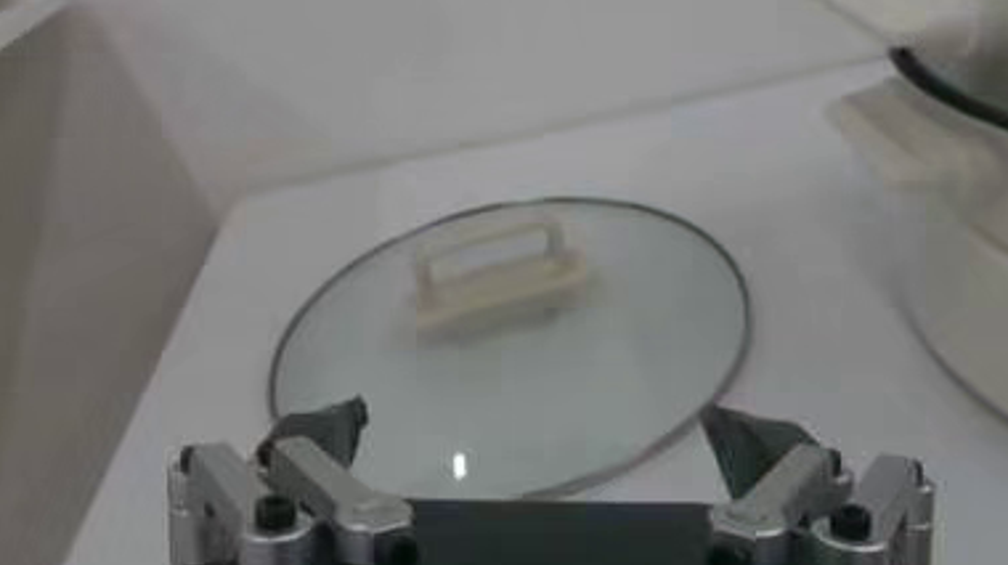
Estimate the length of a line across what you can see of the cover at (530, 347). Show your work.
True span: about 27.9 cm
Edge pixels: (277, 347), (749, 347)
Span in the image = 749 - 277 = 472 px
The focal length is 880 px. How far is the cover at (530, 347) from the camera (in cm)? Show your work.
Distance = focal length * true span / span in the image = 880 * 27.9 / 472 = 52.0 cm
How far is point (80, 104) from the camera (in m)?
0.72
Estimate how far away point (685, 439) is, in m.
0.41
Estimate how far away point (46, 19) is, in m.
0.68
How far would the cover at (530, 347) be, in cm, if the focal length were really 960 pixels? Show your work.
Distance = focal length * true span / span in the image = 960 * 27.9 / 472 = 56.7 cm
